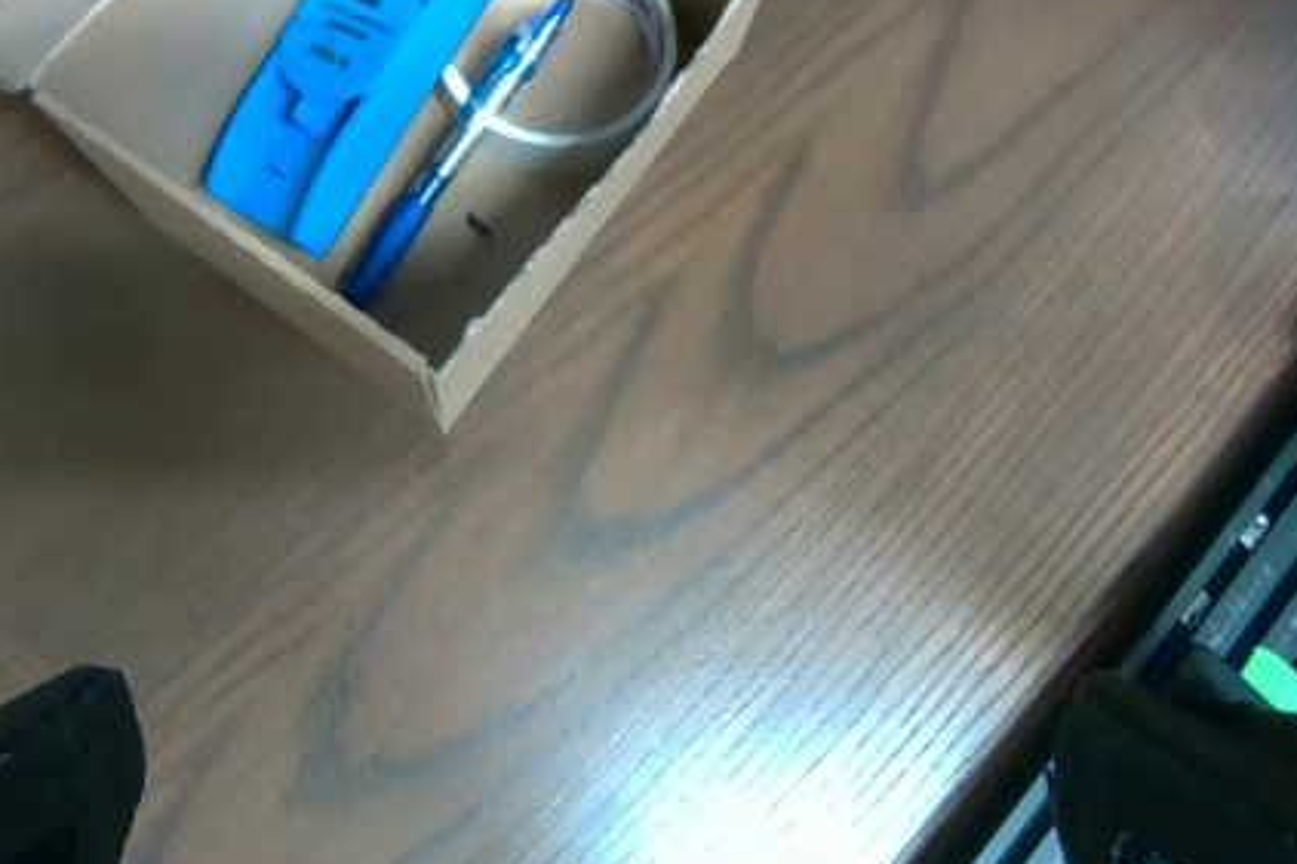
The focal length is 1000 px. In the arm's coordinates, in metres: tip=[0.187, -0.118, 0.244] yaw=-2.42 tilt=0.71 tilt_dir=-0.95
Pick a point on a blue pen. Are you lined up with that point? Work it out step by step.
Blue pen: pixel (530, 44)
Going straight down, the gripper lands at: (518, 652)
Offset right in the image ~ -0.002 m
Offset up in the image ~ 0.215 m
Image right, in the arm's axes = (cos(yaw), sin(yaw)) = (cos(-2.42), sin(-2.42)) = (-0.751, -0.661)
Image up, in the arm's axes = (-sin(yaw), cos(yaw)) = (0.661, -0.751)
Move = offset right * image right + offset up * image up = -0.002 * (-0.751, -0.661) + 0.215 * (0.661, -0.751) = (0.144, -0.160) m
Goal = tip + move = (0.187, -0.118) + (0.144, -0.160) = (0.331, -0.278) m
Length of the move = sqrt(0.144**2 + (-0.160)**2) = 0.215 m
Lined up (within 0.02 m)? 0.215 >= 0.02, so no
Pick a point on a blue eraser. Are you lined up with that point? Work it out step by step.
Blue eraser: pixel (379, 29)
Going straight down, the gripper lands at: (518, 652)
Offset right in the image ~ -0.053 m
Offset up in the image ~ 0.204 m
Image right, in the arm's axes = (cos(yaw), sin(yaw)) = (cos(-2.42), sin(-2.42)) = (-0.751, -0.661)
Image up, in the arm's axes = (-sin(yaw), cos(yaw)) = (0.661, -0.751)
Move = offset right * image right + offset up * image up = -0.053 * (-0.751, -0.661) + 0.204 * (0.661, -0.751) = (0.175, -0.118) m
Goal = tip + move = (0.187, -0.118) + (0.175, -0.118) = (0.362, -0.236) m
Length of the move = sqrt(0.175**2 + (-0.118)**2) = 0.211 m
Lined up (within 0.02 m)? 0.211 >= 0.02, so no
